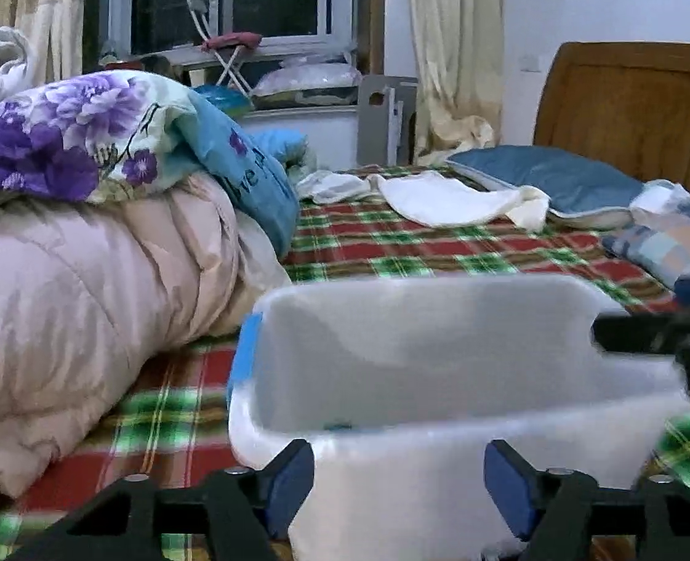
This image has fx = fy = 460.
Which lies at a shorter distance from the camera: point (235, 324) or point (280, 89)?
The closer one is point (235, 324).
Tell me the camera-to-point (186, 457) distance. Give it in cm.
36.3 cm from the camera.
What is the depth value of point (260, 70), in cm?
Estimated at 236.8 cm.
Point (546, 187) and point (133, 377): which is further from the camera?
My answer is point (546, 187).
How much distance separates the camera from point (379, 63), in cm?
About 202.7 cm from the camera.
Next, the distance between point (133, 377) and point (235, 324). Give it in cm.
It's about 15.0 cm.
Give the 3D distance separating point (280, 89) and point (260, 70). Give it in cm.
~43.5 cm
